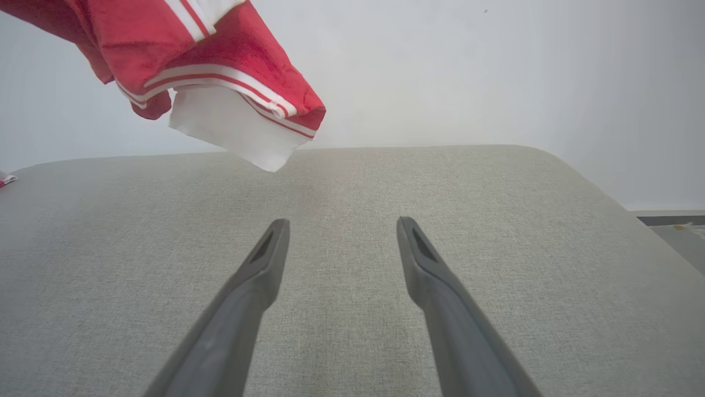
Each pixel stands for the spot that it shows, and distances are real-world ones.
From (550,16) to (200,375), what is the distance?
725 mm

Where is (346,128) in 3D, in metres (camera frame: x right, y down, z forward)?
(-0.016, -0.214, 0.632)

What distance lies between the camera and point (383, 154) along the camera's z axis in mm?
446

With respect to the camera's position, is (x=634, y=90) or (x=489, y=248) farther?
(x=634, y=90)

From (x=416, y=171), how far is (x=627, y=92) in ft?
1.856

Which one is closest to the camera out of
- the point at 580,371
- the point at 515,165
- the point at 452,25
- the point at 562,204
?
the point at 580,371

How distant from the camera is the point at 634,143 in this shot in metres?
0.611

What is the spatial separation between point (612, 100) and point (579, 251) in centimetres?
54.0

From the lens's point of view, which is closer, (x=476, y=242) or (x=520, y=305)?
(x=520, y=305)

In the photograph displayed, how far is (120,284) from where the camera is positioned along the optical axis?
0.794 ft

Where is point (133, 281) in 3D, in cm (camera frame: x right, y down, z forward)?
(-20.5, 5.7, 24.4)

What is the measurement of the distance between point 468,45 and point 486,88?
0.096 metres

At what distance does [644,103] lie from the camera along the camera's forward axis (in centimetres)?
55.9

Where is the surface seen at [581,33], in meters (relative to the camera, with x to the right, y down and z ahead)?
(0.445, -0.363, 0.499)

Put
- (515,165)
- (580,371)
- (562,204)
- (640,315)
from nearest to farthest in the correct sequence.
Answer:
(580,371) < (640,315) < (562,204) < (515,165)

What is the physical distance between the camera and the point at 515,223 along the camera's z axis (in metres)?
0.294

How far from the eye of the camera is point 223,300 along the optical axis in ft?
0.234

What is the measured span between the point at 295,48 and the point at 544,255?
0.564 metres

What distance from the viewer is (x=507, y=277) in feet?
0.786

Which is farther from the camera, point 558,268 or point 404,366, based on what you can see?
point 558,268

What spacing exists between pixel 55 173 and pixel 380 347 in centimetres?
61.0

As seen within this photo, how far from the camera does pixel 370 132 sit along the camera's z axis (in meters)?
0.634

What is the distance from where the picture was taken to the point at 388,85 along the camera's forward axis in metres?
0.573
